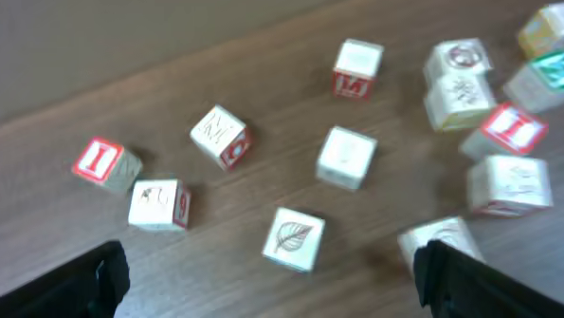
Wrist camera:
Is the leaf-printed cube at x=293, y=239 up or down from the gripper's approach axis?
down
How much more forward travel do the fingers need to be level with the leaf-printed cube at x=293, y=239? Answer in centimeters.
7.4 cm
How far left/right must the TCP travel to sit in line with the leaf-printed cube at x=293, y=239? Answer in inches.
0.4 in right
